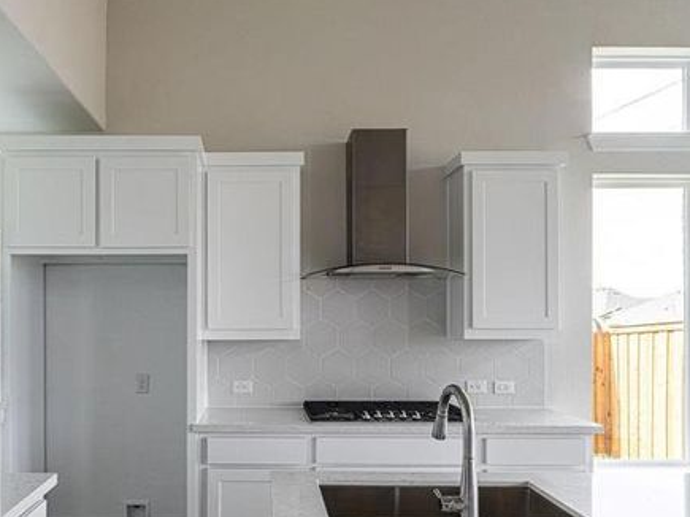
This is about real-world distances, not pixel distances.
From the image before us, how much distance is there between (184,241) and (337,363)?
3.81 ft

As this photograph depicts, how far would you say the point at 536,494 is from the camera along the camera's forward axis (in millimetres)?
2282

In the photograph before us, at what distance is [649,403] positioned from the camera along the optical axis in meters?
4.74

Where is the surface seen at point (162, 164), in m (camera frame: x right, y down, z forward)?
(-0.93, -0.47, 3.94)

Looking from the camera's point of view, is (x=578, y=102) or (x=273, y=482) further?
(x=578, y=102)

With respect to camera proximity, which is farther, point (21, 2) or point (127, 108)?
point (127, 108)

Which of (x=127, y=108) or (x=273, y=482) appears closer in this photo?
(x=273, y=482)

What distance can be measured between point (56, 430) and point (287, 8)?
278 cm

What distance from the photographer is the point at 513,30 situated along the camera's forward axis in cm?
476

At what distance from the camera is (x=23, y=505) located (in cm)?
199

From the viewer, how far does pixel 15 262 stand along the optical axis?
4021 mm

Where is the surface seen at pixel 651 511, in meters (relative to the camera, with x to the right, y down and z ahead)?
(0.79, 0.66, 2.04)

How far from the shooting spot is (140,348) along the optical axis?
442 cm

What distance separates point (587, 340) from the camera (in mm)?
4624

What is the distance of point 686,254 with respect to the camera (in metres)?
4.84

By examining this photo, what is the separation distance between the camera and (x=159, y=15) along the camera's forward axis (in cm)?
461

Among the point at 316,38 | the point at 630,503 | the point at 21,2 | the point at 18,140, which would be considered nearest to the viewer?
the point at 630,503

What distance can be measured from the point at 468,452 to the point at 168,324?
2.94 meters

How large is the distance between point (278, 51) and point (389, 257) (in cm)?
142

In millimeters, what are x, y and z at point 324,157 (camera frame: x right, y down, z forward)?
(-129, -569, 4590)

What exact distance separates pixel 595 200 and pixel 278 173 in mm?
1936

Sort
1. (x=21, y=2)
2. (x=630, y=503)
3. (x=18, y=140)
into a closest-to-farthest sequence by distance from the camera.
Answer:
1. (x=630, y=503)
2. (x=21, y=2)
3. (x=18, y=140)

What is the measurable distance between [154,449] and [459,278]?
1.98 m
